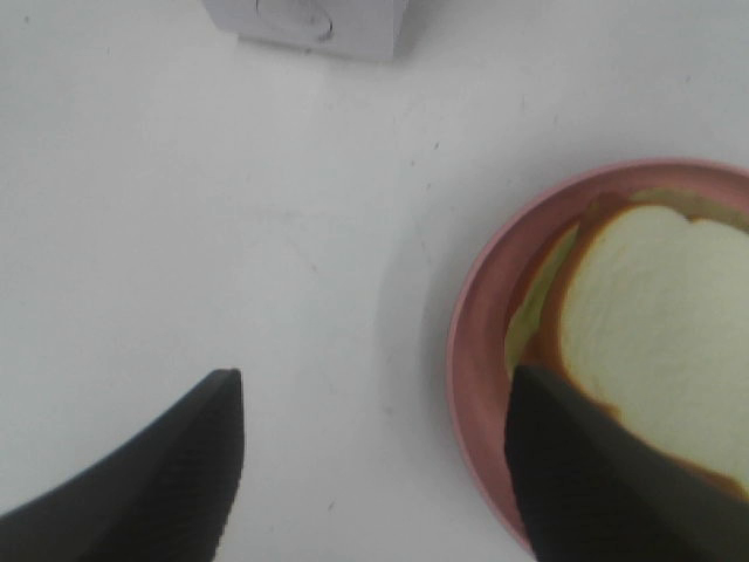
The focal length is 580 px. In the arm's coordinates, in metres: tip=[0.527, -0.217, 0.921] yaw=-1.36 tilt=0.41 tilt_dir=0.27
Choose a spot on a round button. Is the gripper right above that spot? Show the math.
Round button: pixel (300, 18)
Where the gripper would land: (375, 336)
Offset right in the picture ~ -0.037 m
Offset up in the picture ~ 0.149 m
Picture right, in the arm's axes = (cos(yaw), sin(yaw)) = (cos(-1.36), sin(-1.36)) = (0.209, -0.978)
Picture up, in the arm's axes = (-sin(yaw), cos(yaw)) = (0.978, 0.209)
Move = offset right * picture right + offset up * picture up = -0.037 * (0.209, -0.978) + 0.149 * (0.978, 0.209) = (0.138, 0.067) m
Goal = tip + move = (0.527, -0.217) + (0.138, 0.067) = (0.665, -0.150) m
Distance to move = sqrt(0.138**2 + 0.067**2) = 0.153 m
Lined up (within 0.02 m)? 0.153 >= 0.02, so no
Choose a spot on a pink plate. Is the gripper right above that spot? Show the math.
Pink plate: pixel (476, 377)
Where the gripper would land: (375, 336)
Offset right in the picture ~ 0.048 m
Offset up in the picture ~ -0.018 m
Picture right, in the arm's axes = (cos(yaw), sin(yaw)) = (cos(-1.36), sin(-1.36)) = (0.209, -0.978)
Picture up, in the arm's axes = (-sin(yaw), cos(yaw)) = (0.978, 0.209)
Move = offset right * picture right + offset up * picture up = 0.048 * (0.209, -0.978) + (-0.018) * (0.978, 0.209) = (-0.008, -0.051) m
Goal = tip + move = (0.527, -0.217) + (-0.008, -0.051) = (0.519, -0.268) m
Distance to move = sqrt((-0.008)**2 + (-0.051)**2) = 0.052 m
Lined up (within 0.02 m)? 0.052 >= 0.02, so no
